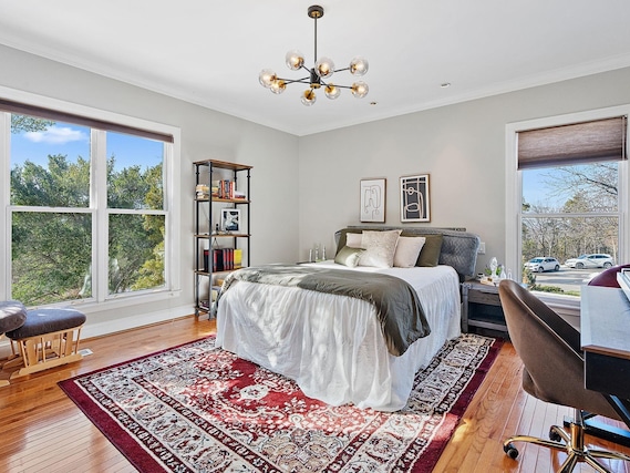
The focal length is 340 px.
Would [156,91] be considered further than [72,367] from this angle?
Yes

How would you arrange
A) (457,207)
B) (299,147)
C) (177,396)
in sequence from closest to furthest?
(177,396)
(457,207)
(299,147)

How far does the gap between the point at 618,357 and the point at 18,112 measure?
4209 mm

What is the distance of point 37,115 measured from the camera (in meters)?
3.15

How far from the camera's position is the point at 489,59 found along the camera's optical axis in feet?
10.4

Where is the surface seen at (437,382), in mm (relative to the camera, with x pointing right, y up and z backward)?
(887, -1053, -2456)

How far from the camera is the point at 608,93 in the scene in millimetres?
3184

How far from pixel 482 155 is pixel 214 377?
3591 millimetres

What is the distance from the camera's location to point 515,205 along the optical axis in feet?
12.2

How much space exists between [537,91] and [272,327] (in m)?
3.59

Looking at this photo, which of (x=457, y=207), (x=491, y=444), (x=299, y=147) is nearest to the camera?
(x=491, y=444)

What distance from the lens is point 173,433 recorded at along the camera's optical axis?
1.91 meters

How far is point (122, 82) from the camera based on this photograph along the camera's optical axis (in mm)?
3678

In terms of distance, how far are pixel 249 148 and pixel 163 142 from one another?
47.7 inches

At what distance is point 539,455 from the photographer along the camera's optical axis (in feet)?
5.54

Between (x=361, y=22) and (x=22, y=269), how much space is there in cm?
358

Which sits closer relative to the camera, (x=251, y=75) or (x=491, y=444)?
(x=491, y=444)

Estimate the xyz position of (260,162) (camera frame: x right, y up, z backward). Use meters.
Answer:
(-0.80, 1.09, -5.11)

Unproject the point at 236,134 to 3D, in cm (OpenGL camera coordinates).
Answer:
(-108, 141, -479)

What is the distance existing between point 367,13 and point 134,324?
148 inches

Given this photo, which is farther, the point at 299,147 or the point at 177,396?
the point at 299,147

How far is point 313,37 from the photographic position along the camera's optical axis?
9.44ft

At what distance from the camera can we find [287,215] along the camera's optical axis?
5.56 m
